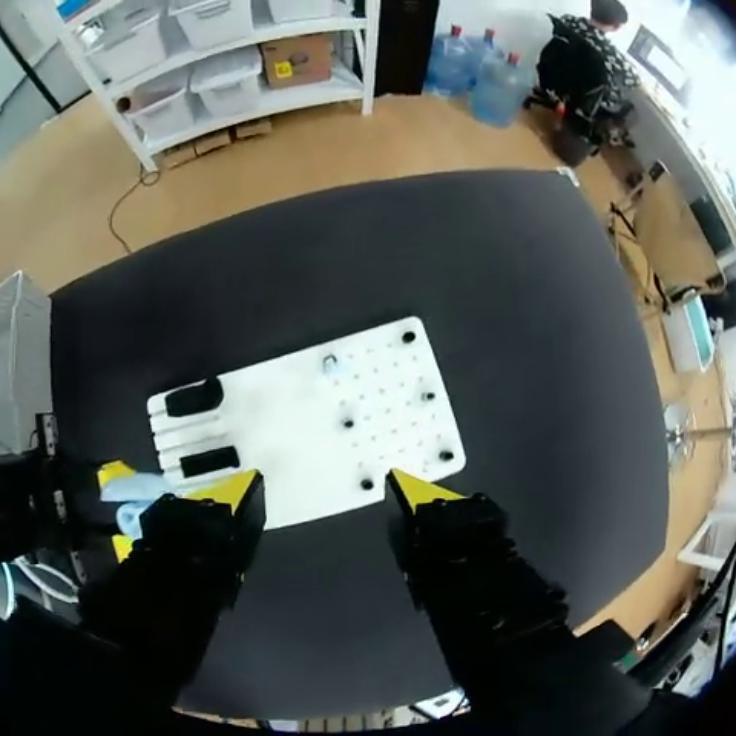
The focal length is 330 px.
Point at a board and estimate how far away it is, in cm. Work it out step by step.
Location: (325, 437)
Edge pixels: (281, 355), (330, 515)
Size in the image = √((330 - 281)² + (515 - 355)²) = 167 px
Physical size ≈ 16.1 cm
Distance = focal length × physical size / size in the image = 330 × 16.1 / 167 = 31.8 cm
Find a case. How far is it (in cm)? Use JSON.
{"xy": [141, 491], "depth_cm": 14.2}
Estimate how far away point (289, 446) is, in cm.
29.4
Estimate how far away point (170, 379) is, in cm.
31.6
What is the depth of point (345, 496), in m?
0.284
